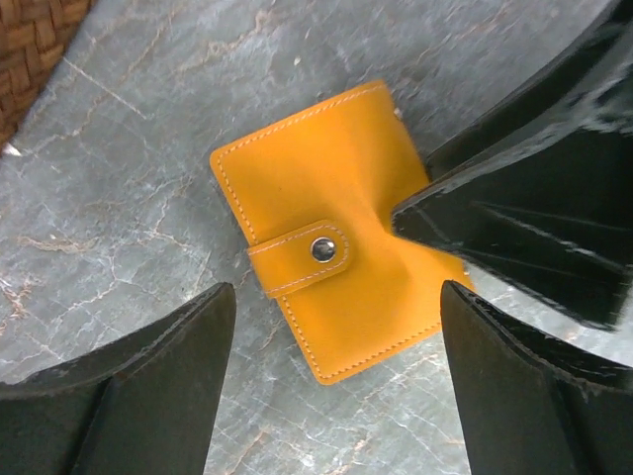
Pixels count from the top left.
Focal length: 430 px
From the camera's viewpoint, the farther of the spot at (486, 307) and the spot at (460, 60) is the spot at (460, 60).
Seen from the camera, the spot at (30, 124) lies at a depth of 17.8 cm.
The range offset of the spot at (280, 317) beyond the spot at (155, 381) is 10.1 cm.
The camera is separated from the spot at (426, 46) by 18.7 cm.
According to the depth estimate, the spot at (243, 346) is 18.7 cm from the camera.
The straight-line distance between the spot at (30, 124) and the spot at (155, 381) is 14.5 cm.
